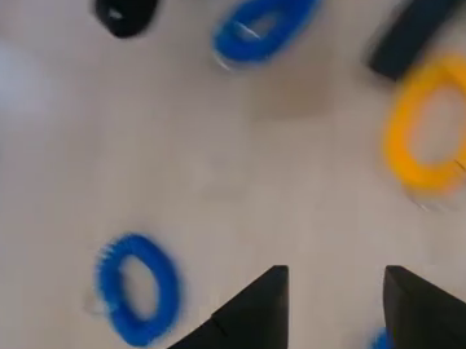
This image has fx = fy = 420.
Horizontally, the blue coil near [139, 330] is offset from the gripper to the left.
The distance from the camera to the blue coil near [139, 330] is 0.208 meters.
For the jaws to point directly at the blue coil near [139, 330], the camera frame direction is down.
